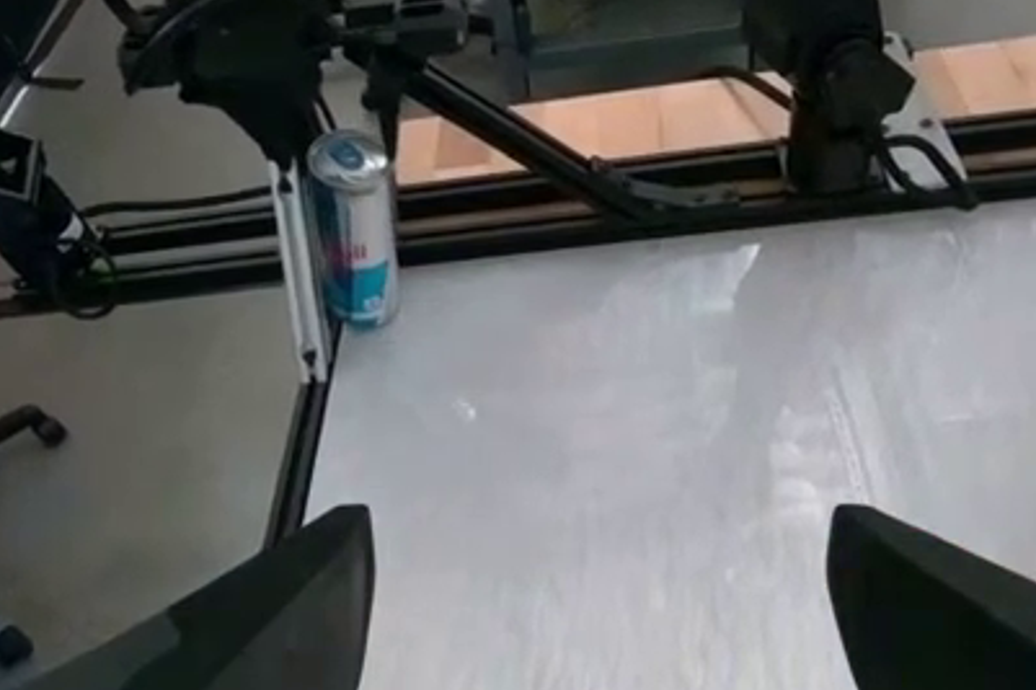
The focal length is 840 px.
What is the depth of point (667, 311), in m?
0.576
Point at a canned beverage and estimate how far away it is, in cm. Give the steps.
Location: (350, 164)
Edges: (318, 231), (393, 225)
Apparent span = sqrt((393 - 318)^2 + (231 - 225)^2) = 75 px
Real span ≈ 4.9 cm
Distance = focal length * real span / apparent span = 840 * 4.9 / 75 = 54.9 cm
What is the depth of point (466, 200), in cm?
65.0
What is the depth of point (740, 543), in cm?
46.2
